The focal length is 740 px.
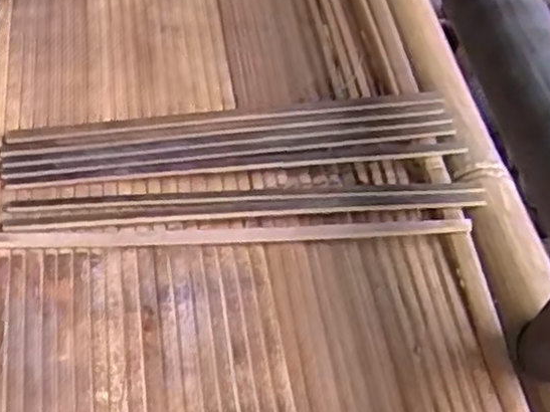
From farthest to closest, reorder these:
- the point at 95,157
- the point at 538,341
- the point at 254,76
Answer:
the point at 254,76 → the point at 95,157 → the point at 538,341

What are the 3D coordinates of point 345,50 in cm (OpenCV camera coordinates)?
(8.1, -18.1, 88.5)

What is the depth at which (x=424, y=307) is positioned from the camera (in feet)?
2.162

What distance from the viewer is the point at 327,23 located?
0.932 metres

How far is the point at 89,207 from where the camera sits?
677mm

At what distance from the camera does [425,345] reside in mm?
640

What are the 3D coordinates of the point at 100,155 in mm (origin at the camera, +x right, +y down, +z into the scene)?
(-170, -49, 713)

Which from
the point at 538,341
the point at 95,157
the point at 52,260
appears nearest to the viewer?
the point at 538,341

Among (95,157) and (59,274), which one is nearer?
(59,274)

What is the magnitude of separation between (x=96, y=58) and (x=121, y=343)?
33.1 cm

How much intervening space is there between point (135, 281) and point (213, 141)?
168 millimetres

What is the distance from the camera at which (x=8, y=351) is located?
597 millimetres

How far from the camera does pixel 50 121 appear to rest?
0.752 m

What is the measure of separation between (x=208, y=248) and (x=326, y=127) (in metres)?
0.181

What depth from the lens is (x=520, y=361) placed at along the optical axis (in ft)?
2.028

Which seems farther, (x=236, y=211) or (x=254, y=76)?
(x=254, y=76)

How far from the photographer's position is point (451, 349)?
64.0cm

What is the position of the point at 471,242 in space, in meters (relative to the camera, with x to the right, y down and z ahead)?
(0.176, 0.034, 0.685)

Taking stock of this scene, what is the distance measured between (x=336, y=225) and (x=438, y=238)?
9.3 centimetres

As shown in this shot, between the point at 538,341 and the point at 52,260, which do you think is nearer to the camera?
the point at 538,341

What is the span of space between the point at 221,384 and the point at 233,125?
0.889 ft

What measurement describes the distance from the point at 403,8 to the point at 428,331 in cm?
43.8

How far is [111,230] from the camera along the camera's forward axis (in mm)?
665
